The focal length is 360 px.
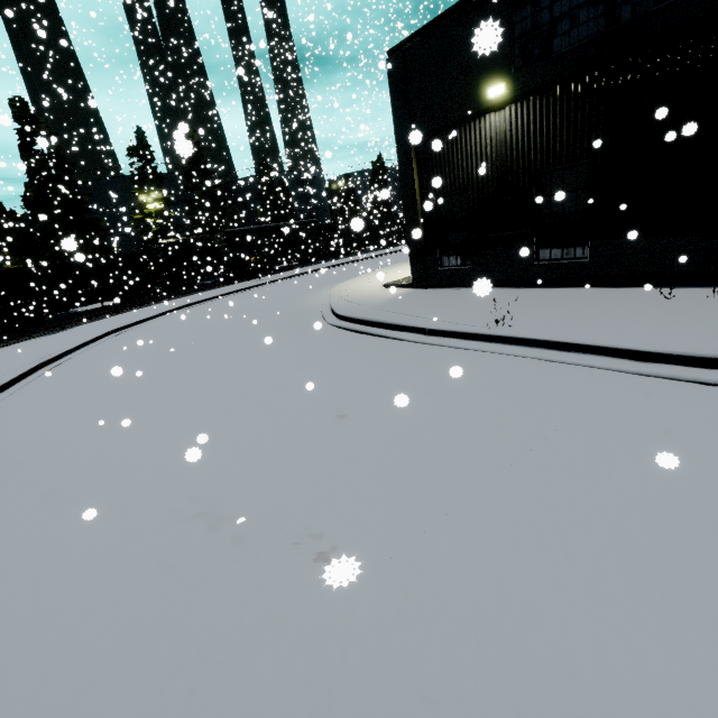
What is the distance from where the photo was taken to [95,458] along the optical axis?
5809 mm

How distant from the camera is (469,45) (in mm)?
10141

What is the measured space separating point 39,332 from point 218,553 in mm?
27189

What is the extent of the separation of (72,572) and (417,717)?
351 cm

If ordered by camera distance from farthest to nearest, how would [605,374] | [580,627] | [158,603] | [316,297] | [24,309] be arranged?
[24,309]
[316,297]
[605,374]
[158,603]
[580,627]

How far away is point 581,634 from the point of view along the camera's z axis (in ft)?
7.66

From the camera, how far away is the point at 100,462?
5.62 meters

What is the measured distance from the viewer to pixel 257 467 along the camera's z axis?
15.7ft

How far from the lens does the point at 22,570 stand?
3.71 metres

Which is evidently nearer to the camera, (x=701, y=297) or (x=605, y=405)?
(x=605, y=405)

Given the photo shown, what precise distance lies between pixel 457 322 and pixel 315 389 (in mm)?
3954

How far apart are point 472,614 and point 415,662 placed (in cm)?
52

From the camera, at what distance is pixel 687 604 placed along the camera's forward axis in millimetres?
2402

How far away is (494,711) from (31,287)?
1385 inches

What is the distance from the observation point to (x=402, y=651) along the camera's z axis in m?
2.42

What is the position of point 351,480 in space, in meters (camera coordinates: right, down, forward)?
(-0.08, 1.42, 4.18)

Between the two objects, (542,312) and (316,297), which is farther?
(316,297)

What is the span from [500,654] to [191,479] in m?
4.00

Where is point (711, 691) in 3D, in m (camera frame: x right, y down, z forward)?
(1.94, 1.83, 1.98)

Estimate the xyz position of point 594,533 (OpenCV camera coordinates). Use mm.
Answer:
(1972, 1464, 3012)

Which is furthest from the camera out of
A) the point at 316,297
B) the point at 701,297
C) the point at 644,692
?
the point at 316,297

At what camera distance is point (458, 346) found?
7.77 m

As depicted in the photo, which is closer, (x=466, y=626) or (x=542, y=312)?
(x=466, y=626)
